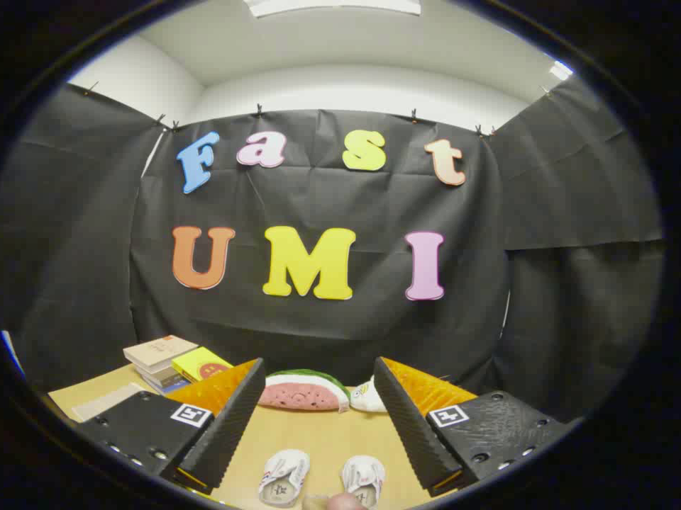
the watermelon-slice toy camera range ... 0.524 m
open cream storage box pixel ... no open cream storage box visible
the surface at (347, 379)–the surface at (263, 151) distance ... 1.213 m
the surface at (209, 367) depth (from camera) ... 0.568 m
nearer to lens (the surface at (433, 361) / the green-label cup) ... not found
